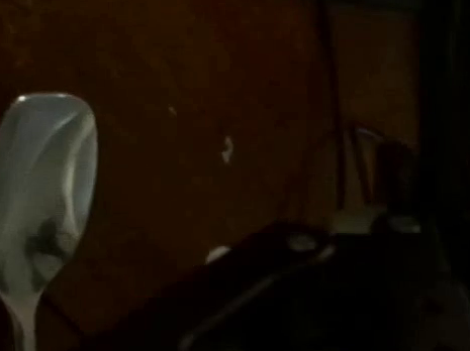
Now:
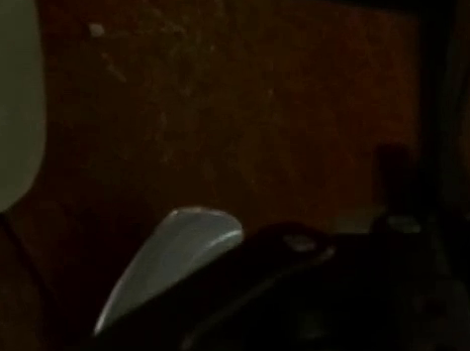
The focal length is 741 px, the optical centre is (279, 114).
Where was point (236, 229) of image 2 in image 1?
[83, 111]
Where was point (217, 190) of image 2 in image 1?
[78, 83]
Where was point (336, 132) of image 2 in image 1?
[194, 21]
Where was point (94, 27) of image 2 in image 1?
out of view
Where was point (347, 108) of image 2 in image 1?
out of view
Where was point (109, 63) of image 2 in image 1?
out of view
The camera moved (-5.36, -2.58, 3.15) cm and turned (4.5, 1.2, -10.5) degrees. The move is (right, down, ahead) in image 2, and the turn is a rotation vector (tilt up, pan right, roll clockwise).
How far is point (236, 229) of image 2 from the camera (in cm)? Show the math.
In image 1: (83, 111)
Lens distortion: small
Without the rotation = (83, 111) rotated by (-4.5, -1.2, 10.5) degrees = (65, 132)
Disparity in x = 65 - 236 = -171 px
Pixels from centre = 65 - 279 = -214 px
Depth = (focal length · move right - pixels from centre · move ahead) / disparity = (741 · (-5.36) - (-214) · 3.15) / (-171) = (-3971.76 - (-674.1)) / (-171) = -3297.66 / (-171) = 19.3 cm
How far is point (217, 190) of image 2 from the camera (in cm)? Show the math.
In image 1: (78, 83)
Lens distortion: small
Without the rotation = (78, 83) rotated by (-4.5, -1.2, 10.5) degrees = (66, 103)
Disparity in x = 66 - 217 = -151 px
Pixels from centre = 66 - 279 = -213 px
Depth = (focal length · move right - pixels from centre · move ahead) / disparity = (741 · (-5.36) - (-213) · 3.15) / (-151) = (-3971.76 - (-670.95)) / (-151) = -3300.81 / (-151) = 21.9 cm
